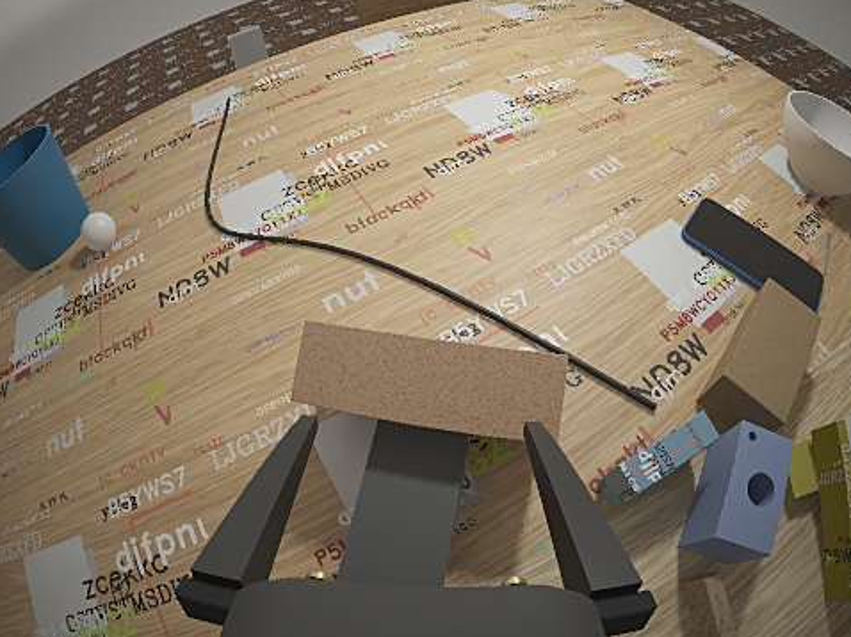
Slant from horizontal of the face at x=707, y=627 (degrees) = 89
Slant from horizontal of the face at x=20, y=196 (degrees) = 85
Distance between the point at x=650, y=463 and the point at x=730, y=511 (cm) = 5.7
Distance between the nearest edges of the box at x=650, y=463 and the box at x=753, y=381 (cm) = 3.0
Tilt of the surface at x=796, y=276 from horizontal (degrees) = 0
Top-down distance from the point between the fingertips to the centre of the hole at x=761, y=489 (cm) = 19.0
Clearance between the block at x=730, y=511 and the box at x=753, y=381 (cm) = 1.2
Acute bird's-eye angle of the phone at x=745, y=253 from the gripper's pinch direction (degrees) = 44
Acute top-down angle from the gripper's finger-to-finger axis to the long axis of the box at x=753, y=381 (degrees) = 44
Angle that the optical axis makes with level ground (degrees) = 57
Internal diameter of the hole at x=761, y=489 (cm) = 2.1
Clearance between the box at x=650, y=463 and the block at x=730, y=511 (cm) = 1.0
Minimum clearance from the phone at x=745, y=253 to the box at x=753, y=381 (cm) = 3.0
